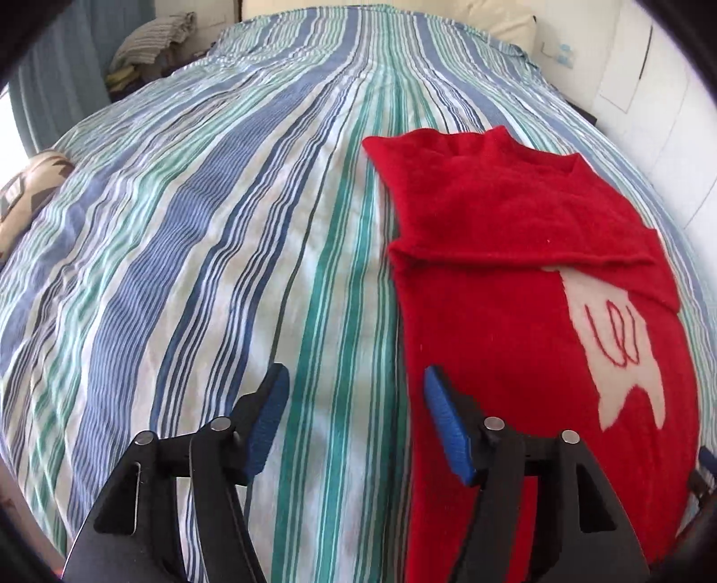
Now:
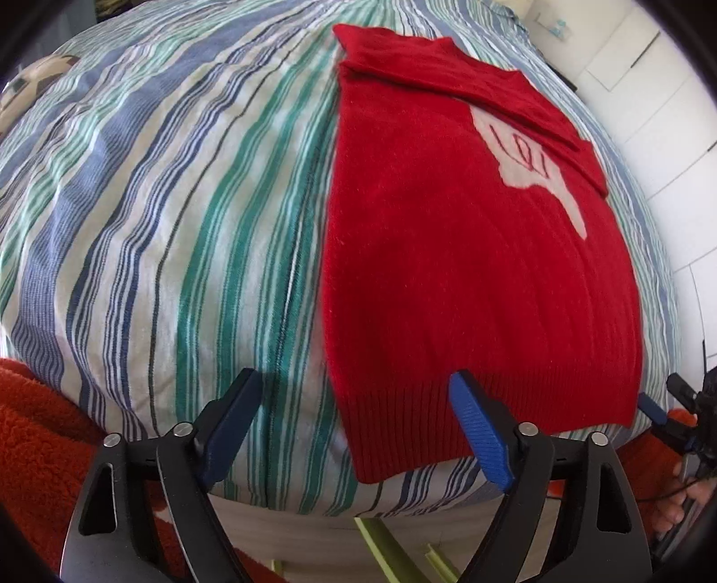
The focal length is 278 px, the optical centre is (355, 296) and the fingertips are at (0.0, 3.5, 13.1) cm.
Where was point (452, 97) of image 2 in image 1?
[541, 268]
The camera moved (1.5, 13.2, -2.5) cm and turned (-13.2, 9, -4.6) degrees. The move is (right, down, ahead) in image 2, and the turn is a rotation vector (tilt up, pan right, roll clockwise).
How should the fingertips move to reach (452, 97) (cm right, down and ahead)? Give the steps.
Match in image 1: (541, 268)
Lens distortion: too large to triangulate
Estimated depth ≈ 19.3 cm
Right of the camera ≈ 8.8 cm
Down from the camera ≈ -18.2 cm
From the fingertips = (right, down, depth) − fingertips = (8.8, -18.2, 19.3) − (0.0, 3.5, 13.1) = (8.8, -21.7, 6.2) cm
Is that point where the fingertips would close? no
